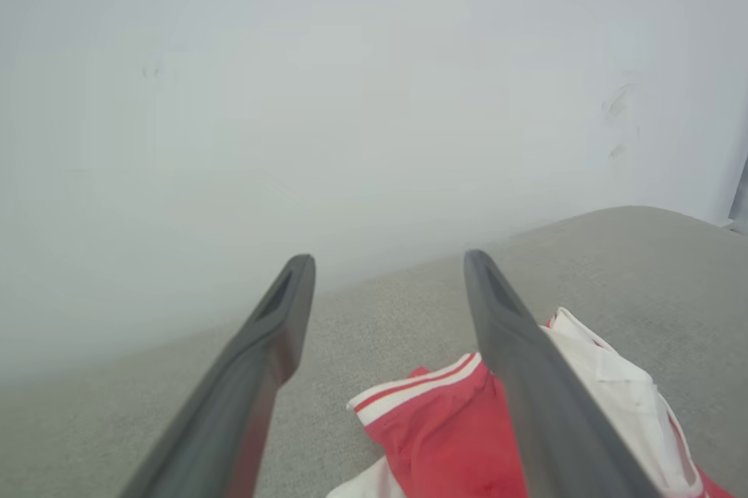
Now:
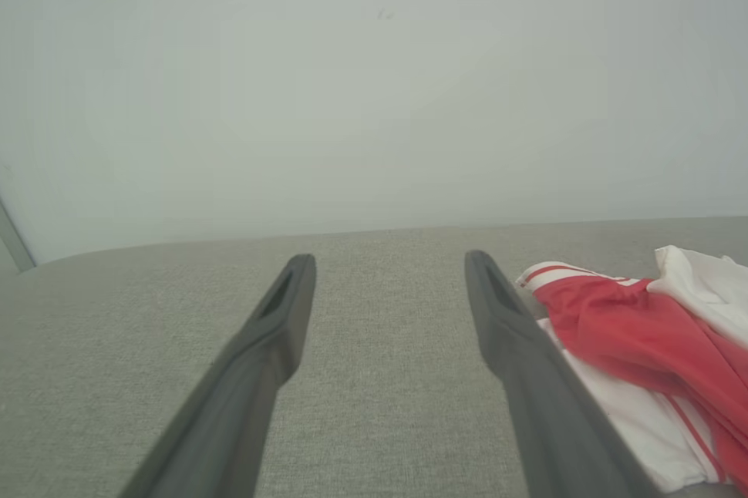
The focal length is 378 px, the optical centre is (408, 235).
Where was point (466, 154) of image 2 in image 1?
[294, 208]
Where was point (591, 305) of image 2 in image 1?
[424, 442]
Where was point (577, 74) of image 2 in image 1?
[395, 105]
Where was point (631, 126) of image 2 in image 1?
[460, 148]
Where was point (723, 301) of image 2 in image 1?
hidden
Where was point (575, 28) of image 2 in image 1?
[381, 58]
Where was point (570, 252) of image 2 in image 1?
[414, 320]
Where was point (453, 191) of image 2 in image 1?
[291, 250]
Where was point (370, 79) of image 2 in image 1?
[147, 144]
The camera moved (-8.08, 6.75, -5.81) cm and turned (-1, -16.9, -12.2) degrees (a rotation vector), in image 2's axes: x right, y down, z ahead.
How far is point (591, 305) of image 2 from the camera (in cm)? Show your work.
Same point in image 1: (424, 442)
Lens distortion: small
With the camera's turn undone = (424, 442) rotated by (1, 16.9, 12.2) degrees = (493, 452)
Shift in y = 452 - 305 = 147 px
Pixels from centre = 452 - 235 = 217 px
Depth = (focal length * move down - pixels from centre * move ahead) / shift = (378 * 6.75 - 217 * (-5.81)) / 147 = (2551.5 - (-1260.77)) / 147 = 3812.27 / 147 = 25.9 cm
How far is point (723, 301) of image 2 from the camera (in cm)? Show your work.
Same point in image 1: hidden, so can't triangulate
Depth ≈ 25.5 cm
